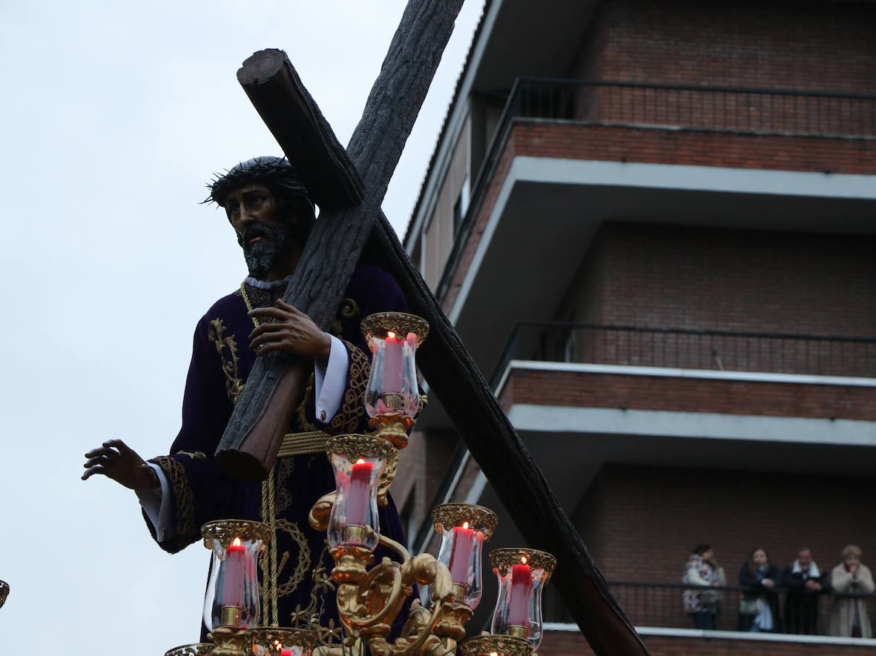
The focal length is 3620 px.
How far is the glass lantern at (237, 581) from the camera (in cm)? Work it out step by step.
Edge pixels: (238, 520), (239, 629)
Physical size ≈ 38.6 cm
Size in pixels = √((239 − 238)² + (629 − 520)²) = 109 px
Distance = focal length × physical size ÷ size in pixels = 3620 × 38.6 ÷ 109 = 1281.9 cm
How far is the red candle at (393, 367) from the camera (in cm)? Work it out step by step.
Edge pixels: (391, 336), (396, 393)
Physical size ≈ 21.6 cm
Size in pixels = √((396 − 391)² + (393 − 336)²) = 57 px
Distance = focal length × physical size ÷ size in pixels = 3620 × 21.6 ÷ 57 = 1371.8 cm
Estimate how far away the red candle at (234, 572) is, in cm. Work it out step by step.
Edge pixels: (236, 537), (233, 606)
Physical size ≈ 24.7 cm
Size in pixels = √((236 − 233)² + (606 − 537)²) = 69 px
Distance = focal length × physical size ÷ size in pixels = 3620 × 24.7 ÷ 69 = 1295.9 cm
